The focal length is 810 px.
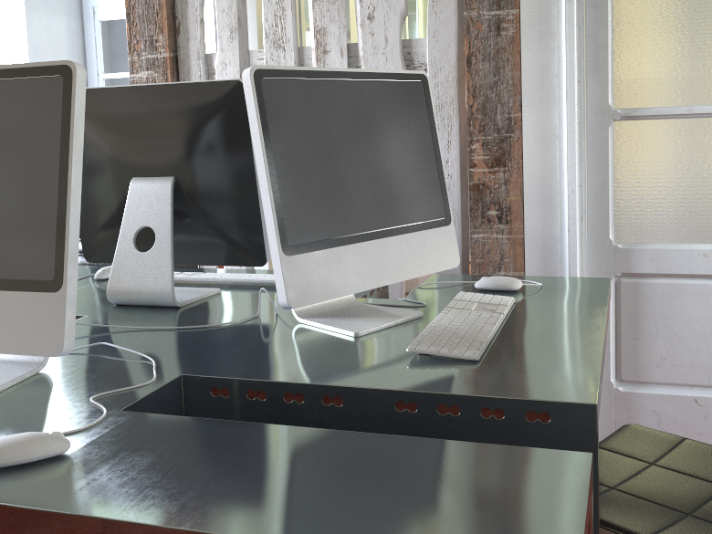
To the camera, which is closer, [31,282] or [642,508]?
[31,282]

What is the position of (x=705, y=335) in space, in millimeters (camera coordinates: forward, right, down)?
(2576, 1103, 215)

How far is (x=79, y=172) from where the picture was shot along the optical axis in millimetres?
1141

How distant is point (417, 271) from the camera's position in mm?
1599

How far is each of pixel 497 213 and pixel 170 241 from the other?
1266 mm

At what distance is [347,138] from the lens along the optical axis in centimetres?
149

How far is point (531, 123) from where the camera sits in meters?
2.57

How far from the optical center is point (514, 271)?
2676 mm

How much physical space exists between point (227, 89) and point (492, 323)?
0.73 meters

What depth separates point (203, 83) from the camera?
5.57ft

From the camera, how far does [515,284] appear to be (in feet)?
5.81

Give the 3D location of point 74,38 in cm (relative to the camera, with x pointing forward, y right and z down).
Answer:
(663, -235, -190)

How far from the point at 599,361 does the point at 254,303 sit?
784 mm

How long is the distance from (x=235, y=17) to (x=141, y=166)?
1.29m

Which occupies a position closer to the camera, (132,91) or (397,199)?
(397,199)

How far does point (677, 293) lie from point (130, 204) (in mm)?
1729

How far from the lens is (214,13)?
630 centimetres

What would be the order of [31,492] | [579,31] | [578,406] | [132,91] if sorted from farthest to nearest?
[579,31]
[132,91]
[578,406]
[31,492]

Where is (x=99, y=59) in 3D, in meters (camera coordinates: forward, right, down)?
(6.72, -2.17, -1.75)

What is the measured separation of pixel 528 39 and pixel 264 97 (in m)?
1.43

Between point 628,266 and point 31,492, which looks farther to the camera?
point 628,266

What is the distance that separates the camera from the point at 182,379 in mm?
1283

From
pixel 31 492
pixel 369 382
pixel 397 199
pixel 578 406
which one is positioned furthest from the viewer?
pixel 397 199
